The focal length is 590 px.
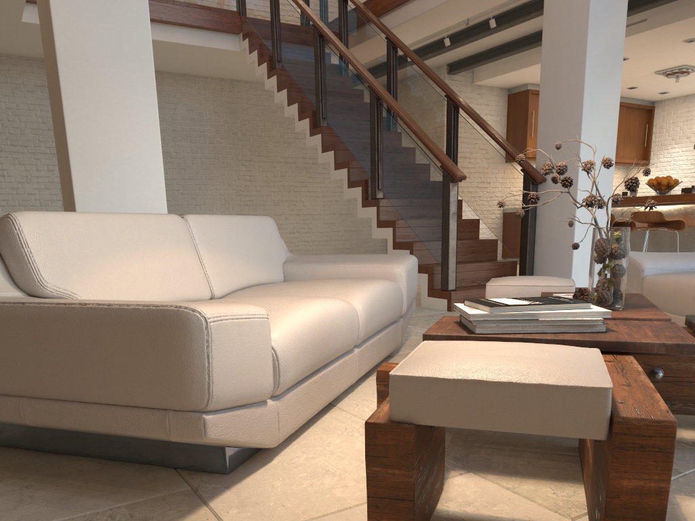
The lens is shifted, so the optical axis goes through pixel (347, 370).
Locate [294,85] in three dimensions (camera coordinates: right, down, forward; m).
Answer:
(-0.59, -3.16, 6.55)

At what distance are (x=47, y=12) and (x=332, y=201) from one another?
7542mm

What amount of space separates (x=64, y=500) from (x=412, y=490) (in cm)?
96

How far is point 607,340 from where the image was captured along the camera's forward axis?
153 centimetres

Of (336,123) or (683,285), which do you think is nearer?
(683,285)

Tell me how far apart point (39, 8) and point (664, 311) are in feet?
11.3

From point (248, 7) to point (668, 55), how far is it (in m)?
5.55

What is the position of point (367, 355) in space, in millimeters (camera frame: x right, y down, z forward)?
(89, -69, 2617)

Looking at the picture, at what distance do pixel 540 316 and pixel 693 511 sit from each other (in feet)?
2.01

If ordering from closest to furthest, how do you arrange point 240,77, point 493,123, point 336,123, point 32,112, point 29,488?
point 29,488, point 336,123, point 32,112, point 240,77, point 493,123

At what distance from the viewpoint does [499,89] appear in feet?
31.4

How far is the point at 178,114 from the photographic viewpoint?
28.1ft

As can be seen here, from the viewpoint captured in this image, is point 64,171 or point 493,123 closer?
point 64,171

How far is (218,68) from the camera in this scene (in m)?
8.27

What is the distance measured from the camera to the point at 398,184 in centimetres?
517

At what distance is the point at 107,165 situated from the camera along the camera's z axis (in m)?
2.94

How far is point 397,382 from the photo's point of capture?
115cm

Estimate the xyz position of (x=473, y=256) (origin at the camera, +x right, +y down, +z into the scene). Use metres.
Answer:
(1.15, -1.04, 5.42)

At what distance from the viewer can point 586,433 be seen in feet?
3.46

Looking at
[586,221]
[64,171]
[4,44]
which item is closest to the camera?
[64,171]

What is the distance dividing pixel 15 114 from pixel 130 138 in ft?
19.5

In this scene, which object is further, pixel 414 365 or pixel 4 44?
pixel 4 44

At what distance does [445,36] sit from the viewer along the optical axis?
7657mm
